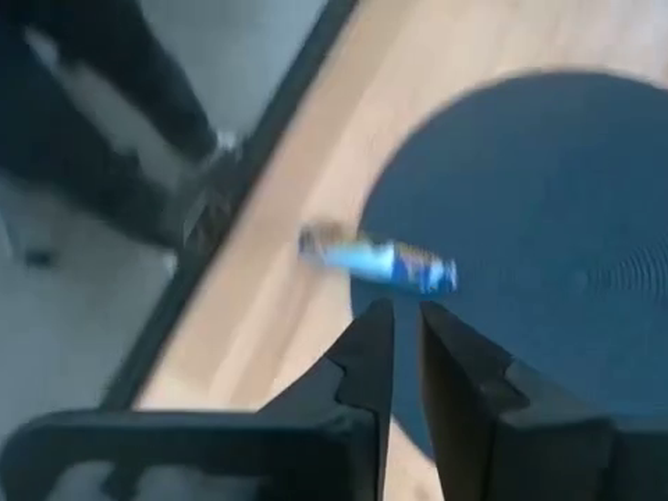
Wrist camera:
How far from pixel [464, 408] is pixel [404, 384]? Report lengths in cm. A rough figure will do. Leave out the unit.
30

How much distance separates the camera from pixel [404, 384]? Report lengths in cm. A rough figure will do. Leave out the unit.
36

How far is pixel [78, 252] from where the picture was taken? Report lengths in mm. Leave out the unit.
423

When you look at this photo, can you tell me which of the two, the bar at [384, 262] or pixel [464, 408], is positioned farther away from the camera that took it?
bar at [384, 262]

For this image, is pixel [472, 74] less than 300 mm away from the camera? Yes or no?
no

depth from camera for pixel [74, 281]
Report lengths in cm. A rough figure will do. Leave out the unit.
42

